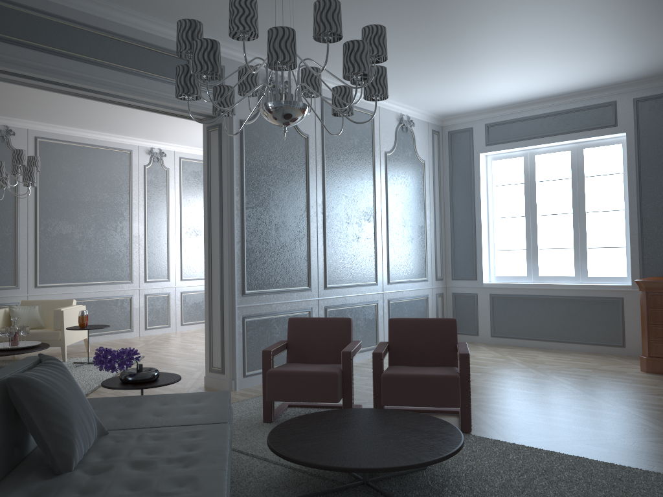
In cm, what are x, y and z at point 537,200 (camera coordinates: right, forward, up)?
(236, 658, 44)

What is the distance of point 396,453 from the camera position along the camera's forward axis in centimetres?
232

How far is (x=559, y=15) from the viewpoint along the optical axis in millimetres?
4122

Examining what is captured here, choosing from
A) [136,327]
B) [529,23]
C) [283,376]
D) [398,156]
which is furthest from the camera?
[136,327]

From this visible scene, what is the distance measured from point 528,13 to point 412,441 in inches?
123

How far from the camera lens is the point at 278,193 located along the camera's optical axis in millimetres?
4994

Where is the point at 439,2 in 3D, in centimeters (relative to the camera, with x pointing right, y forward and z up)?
(73, 386, 159)

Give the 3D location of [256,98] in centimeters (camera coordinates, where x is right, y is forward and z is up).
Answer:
(-64, 484, 118)

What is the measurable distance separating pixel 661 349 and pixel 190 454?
4.40m

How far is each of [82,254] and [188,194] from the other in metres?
1.84

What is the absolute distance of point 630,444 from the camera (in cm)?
310

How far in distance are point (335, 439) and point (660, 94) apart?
500 centimetres

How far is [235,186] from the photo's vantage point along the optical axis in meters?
4.64

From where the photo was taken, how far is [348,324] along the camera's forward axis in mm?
3900

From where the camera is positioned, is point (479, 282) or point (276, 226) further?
point (479, 282)

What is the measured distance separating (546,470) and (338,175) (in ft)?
11.5

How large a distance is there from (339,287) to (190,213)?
389 cm

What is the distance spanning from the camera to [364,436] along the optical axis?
8.37 ft

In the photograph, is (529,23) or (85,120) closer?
(529,23)

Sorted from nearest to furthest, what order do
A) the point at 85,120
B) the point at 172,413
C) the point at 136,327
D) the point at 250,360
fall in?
the point at 172,413, the point at 250,360, the point at 85,120, the point at 136,327

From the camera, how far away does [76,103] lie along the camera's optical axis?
20.2ft

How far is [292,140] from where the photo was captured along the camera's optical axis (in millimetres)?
5152

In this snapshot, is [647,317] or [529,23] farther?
[647,317]
